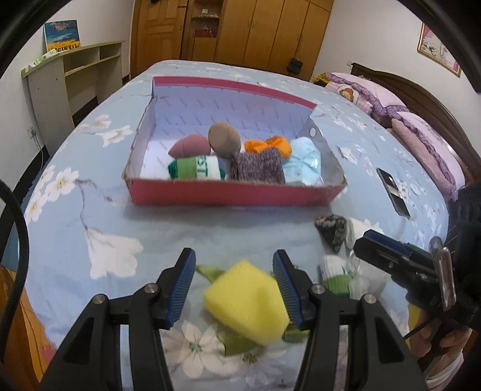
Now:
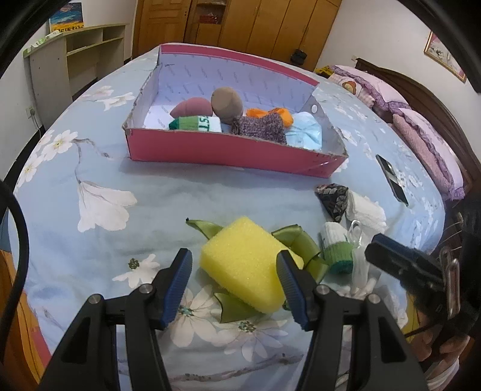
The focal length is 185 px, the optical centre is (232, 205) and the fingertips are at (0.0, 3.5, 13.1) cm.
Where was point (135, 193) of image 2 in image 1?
[141, 240]
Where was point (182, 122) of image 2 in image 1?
[180, 167]
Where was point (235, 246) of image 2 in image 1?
[236, 287]
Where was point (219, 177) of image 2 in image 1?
[221, 219]
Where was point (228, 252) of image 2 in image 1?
[230, 292]
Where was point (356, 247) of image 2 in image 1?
[353, 277]
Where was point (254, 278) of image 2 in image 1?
[254, 314]
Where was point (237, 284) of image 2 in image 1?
[239, 321]
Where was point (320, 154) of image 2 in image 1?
[318, 188]
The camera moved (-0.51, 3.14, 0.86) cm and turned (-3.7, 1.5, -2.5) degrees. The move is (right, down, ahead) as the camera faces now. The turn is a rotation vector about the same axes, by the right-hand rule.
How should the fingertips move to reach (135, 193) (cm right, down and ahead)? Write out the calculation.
Same point in image 1: (141, 240)
Lens distortion: too large to triangulate
Estimated depth ≈ 15.9 cm
Right of the camera ≈ -9.3 cm
Down from the camera ≈ -1.2 cm
From the fingertips = (right, down, depth) - fingertips = (-9.3, -1.2, 15.9) - (0.0, 3.5, 13.1) = (-9.3, -4.7, 2.8) cm
Is that point where the fingertips would close? no
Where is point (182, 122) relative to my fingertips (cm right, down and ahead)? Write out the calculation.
Same point in image 1: (180, 167)
Lens distortion: too large to triangulate
Estimated depth ≈ 17.4 cm
Right of the camera ≈ -5.3 cm
Down from the camera ≈ -8.6 cm
From the fingertips = (right, down, depth) - fingertips = (-5.3, -8.6, 17.4) - (0.0, 3.5, 13.1) = (-5.3, -12.1, 4.3) cm
Is that point where the fingertips would close? no
